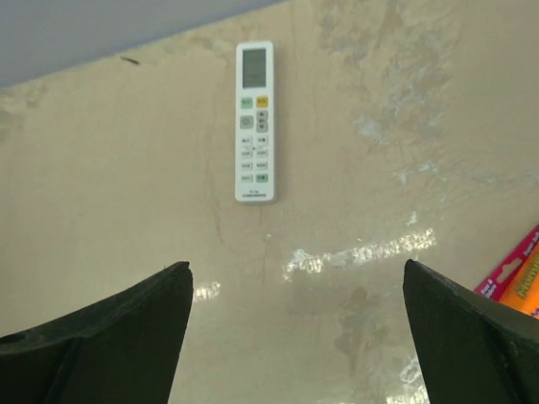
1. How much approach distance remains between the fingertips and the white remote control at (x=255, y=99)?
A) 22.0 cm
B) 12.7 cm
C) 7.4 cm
A
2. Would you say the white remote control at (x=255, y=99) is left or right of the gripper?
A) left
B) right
A
